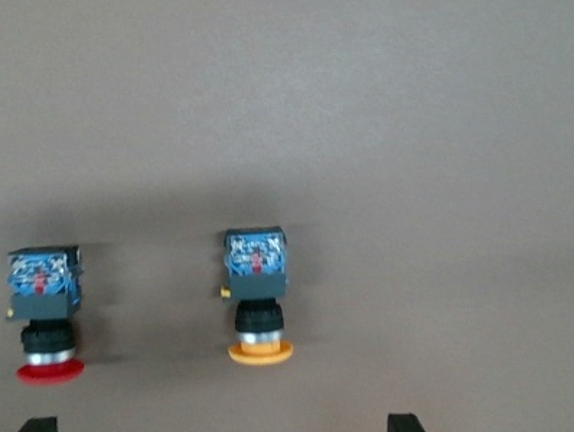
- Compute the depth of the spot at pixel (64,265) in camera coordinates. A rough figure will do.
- That's 313 mm.
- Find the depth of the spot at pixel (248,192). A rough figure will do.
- 342 mm or so.
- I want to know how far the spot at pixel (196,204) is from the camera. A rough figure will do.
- I'd estimate 340 mm.
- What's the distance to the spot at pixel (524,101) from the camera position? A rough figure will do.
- Its depth is about 350 mm.
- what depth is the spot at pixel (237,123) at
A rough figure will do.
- 336 mm or so.
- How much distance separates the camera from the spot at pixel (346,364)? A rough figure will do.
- 361 mm or so.
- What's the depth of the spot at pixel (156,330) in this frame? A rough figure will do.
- Somewhere near 347 mm.
